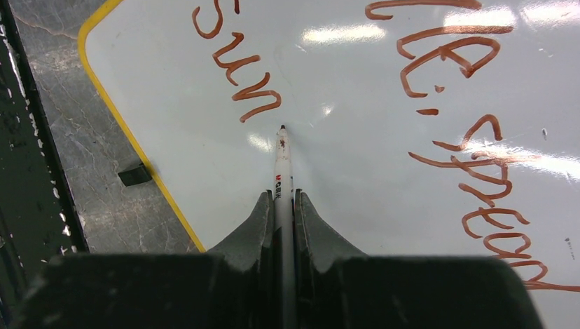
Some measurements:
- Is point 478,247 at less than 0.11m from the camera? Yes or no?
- no
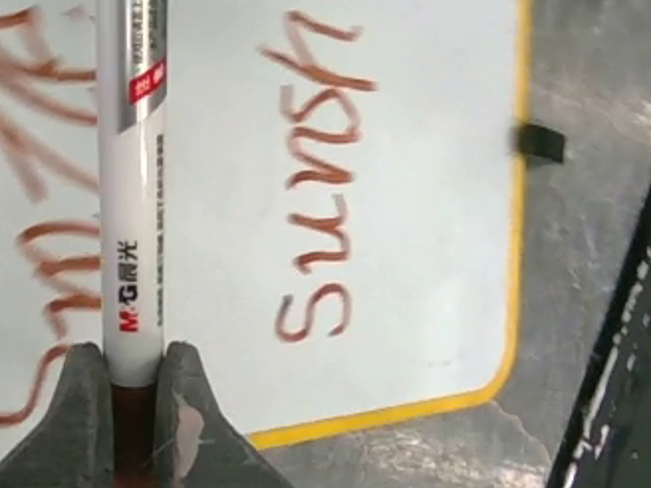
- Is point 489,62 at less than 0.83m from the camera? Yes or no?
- yes
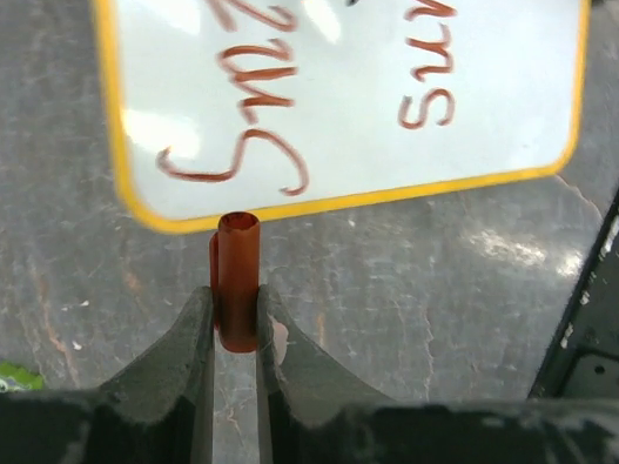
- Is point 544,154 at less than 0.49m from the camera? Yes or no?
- yes
